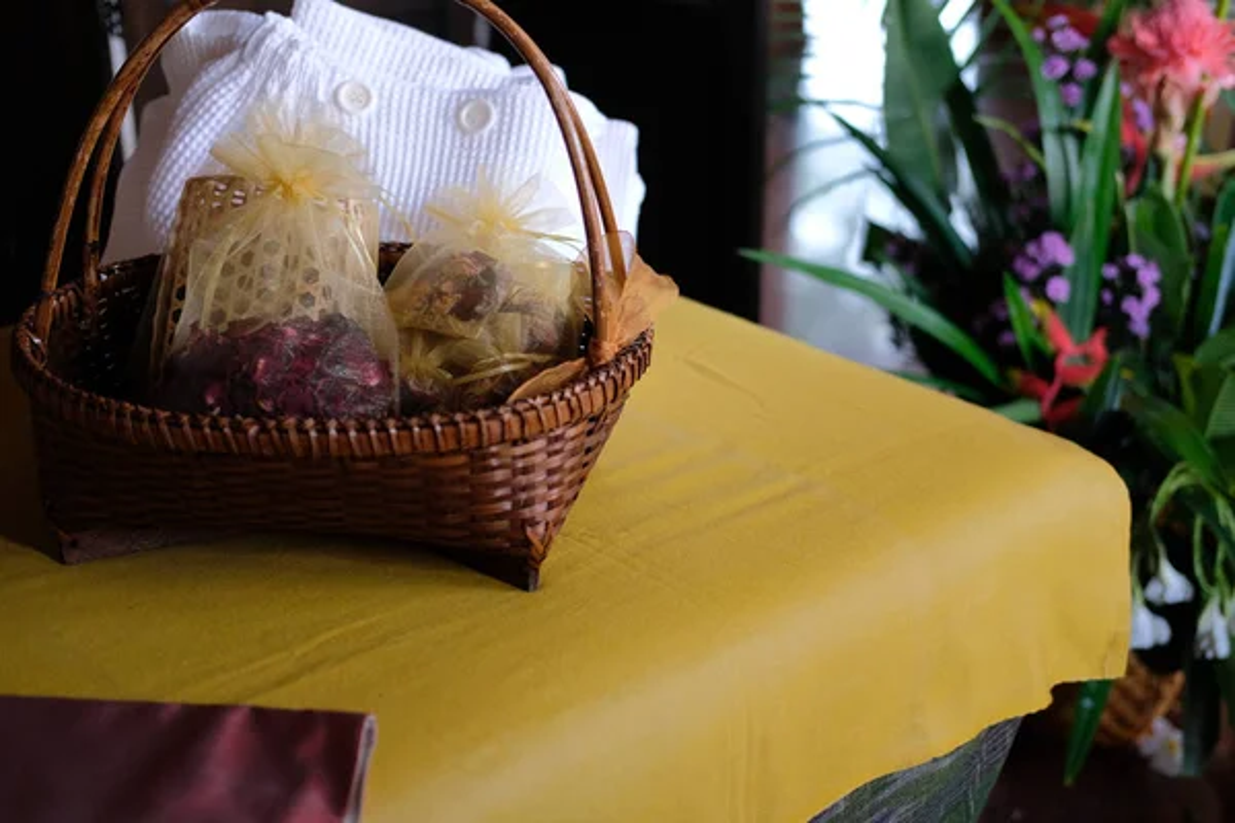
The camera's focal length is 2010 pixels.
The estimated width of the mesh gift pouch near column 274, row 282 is 126 mm.
